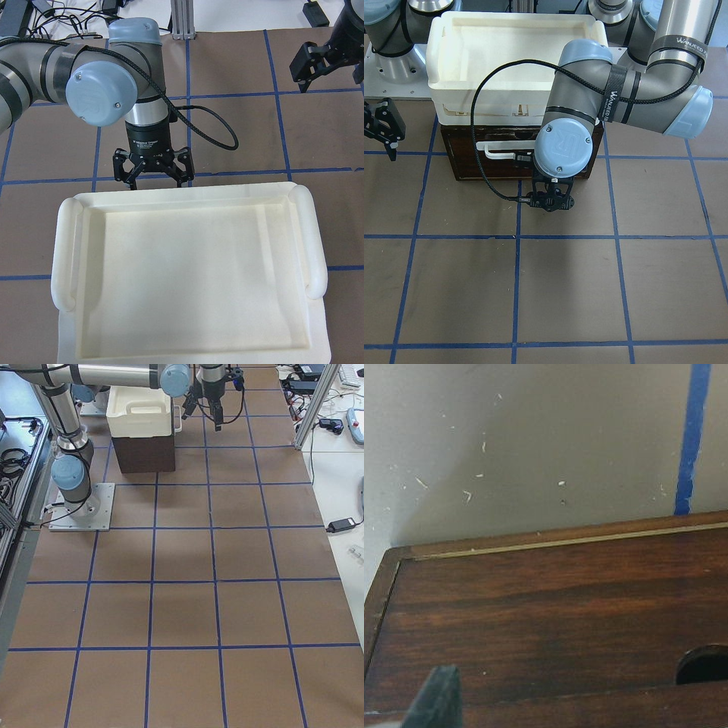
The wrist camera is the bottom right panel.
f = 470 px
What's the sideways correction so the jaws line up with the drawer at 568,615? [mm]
left by 12
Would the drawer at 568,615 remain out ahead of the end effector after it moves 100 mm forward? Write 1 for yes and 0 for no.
0
